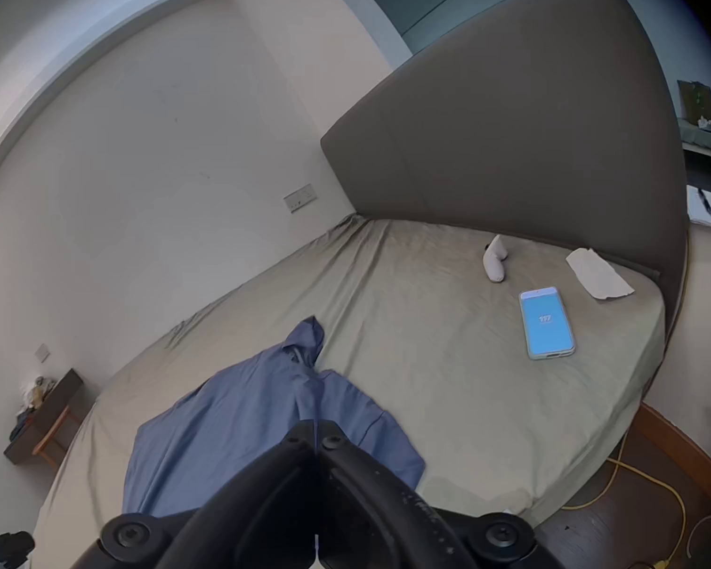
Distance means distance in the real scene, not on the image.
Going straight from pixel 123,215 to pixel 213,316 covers 82.8 centimeters.
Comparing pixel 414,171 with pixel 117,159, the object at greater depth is pixel 117,159.
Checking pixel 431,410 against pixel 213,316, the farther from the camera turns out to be pixel 213,316.
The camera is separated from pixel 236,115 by 118.6 centimeters.
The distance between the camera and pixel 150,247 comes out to 119.3 centimeters.
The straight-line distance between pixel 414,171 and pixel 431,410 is 71.7 centimeters.
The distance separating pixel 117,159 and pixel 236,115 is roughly 73.5 centimeters.
